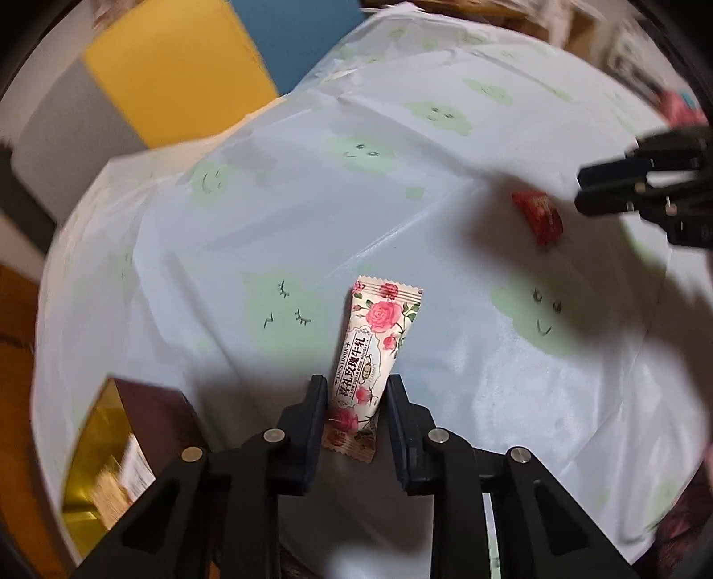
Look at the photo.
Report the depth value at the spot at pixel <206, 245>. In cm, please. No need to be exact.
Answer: 17 cm
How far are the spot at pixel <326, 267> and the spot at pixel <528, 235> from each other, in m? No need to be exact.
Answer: 0.13 m
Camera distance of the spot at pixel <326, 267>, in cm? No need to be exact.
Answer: 15 cm
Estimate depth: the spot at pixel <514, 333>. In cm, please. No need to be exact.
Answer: 12 cm
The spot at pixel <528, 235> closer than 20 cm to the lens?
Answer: yes
